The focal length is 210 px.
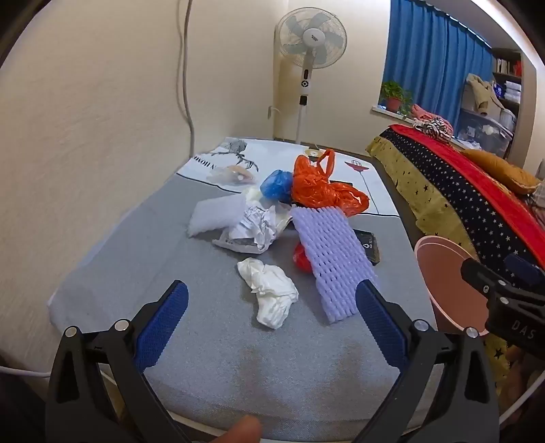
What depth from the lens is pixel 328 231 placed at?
0.25 meters

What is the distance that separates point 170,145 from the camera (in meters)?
0.36

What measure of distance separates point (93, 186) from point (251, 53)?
2.518ft

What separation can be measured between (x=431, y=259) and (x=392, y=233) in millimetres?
162

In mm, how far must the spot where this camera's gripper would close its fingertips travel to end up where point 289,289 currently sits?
93

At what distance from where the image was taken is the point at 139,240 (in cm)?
25.4

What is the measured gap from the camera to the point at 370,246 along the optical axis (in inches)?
11.52

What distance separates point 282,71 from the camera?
1267 mm

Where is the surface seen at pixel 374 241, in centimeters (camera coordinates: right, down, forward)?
(16.4, 2.9, 30.9)

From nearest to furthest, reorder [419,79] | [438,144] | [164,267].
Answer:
[164,267] → [438,144] → [419,79]

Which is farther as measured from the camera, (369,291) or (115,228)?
(115,228)

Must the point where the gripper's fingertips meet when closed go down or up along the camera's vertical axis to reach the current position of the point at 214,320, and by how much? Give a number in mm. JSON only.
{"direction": "down", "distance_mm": 66}

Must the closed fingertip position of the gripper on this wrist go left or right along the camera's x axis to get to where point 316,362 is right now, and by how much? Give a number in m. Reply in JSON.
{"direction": "right", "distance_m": 0.042}

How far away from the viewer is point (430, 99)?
151.4 cm

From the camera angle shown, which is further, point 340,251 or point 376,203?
point 376,203

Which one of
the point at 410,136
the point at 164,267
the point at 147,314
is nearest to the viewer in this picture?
the point at 147,314

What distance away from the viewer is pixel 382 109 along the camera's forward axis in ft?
4.30

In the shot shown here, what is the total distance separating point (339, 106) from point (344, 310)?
1.57m

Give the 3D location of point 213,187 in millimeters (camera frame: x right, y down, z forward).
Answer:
(-115, -69, 394)

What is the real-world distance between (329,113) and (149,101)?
1458 millimetres

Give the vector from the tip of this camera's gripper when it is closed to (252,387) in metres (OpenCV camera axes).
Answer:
(-0.017, 0.110, 0.012)

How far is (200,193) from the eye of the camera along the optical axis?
0.37 m

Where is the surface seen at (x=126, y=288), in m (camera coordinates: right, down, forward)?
(-0.173, 0.078, 0.197)

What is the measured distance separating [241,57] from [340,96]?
3.444 ft

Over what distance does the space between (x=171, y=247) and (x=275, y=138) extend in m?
1.52

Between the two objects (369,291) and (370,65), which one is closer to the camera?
(369,291)

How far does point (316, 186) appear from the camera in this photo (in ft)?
0.97
